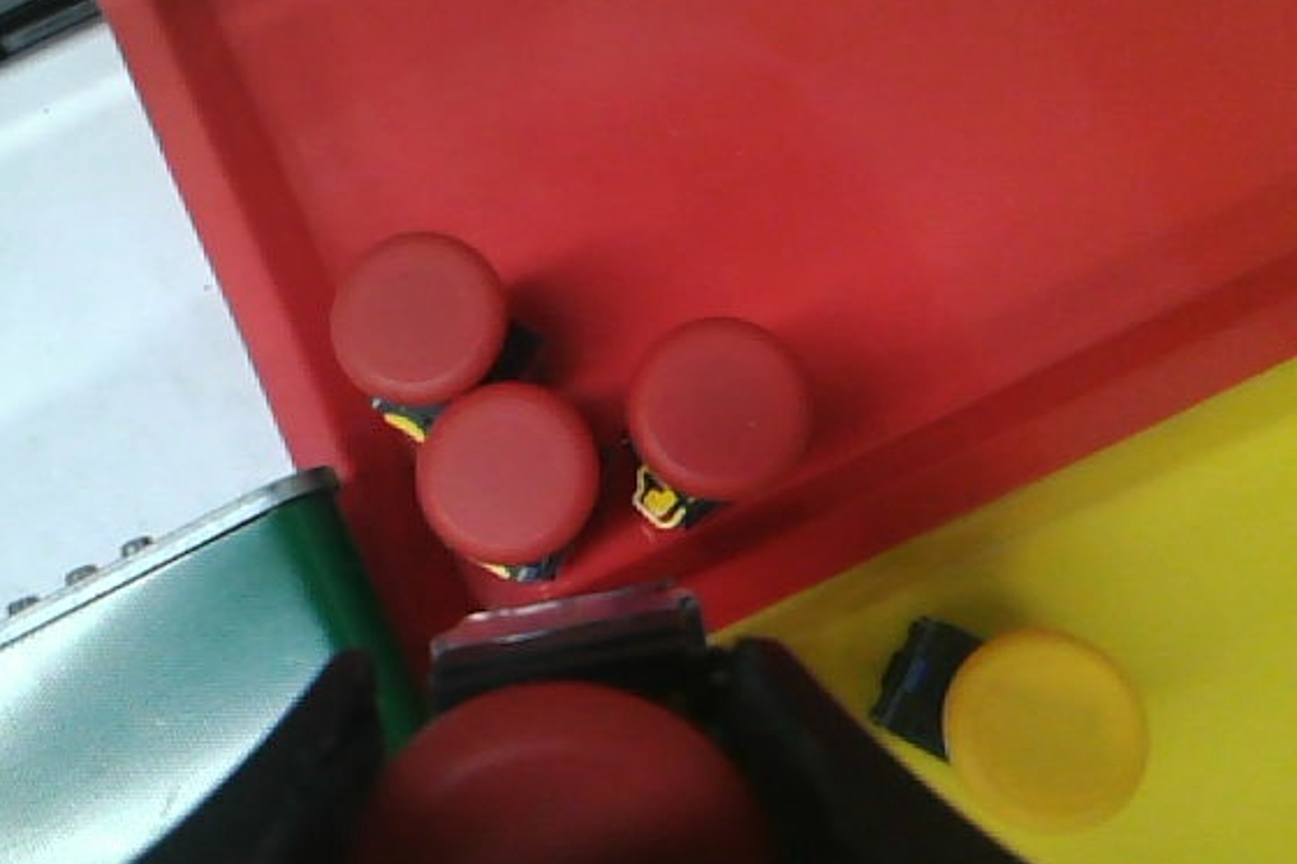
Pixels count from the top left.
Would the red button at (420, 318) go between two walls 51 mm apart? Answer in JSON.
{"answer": true}
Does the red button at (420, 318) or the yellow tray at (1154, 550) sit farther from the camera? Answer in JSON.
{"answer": "yellow tray"}
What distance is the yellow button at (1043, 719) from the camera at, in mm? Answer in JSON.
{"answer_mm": 222}
